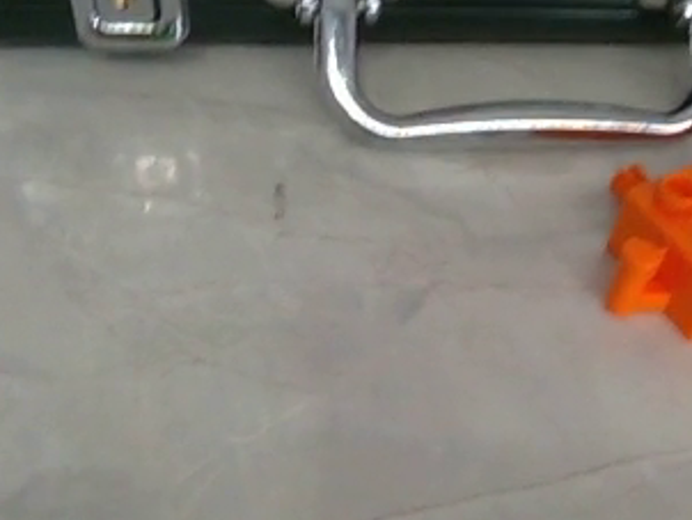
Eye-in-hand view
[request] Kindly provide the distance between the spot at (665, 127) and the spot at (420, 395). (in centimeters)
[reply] 9.7 centimeters
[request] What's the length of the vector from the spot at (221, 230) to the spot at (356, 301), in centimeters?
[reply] 3.6 centimeters
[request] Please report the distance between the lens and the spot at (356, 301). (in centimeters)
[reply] 19.6 centimeters
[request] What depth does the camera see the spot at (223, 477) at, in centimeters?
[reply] 16.8 centimeters
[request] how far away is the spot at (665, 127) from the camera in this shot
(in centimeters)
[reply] 22.1 centimeters
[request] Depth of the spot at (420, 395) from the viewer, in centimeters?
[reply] 18.1 centimeters
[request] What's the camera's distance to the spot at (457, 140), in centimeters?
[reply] 22.3 centimeters
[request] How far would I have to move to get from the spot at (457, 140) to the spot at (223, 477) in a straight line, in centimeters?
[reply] 10.3 centimeters
